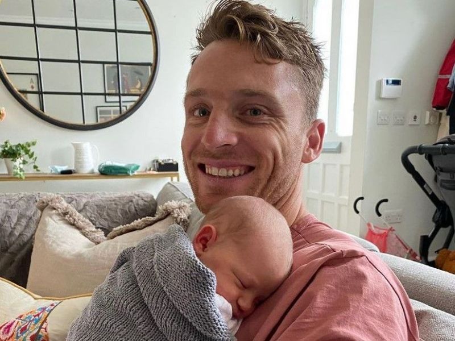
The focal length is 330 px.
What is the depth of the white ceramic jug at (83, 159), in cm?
290.0
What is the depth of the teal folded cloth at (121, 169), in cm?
287.1
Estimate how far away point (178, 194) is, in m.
1.750
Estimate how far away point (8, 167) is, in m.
2.744
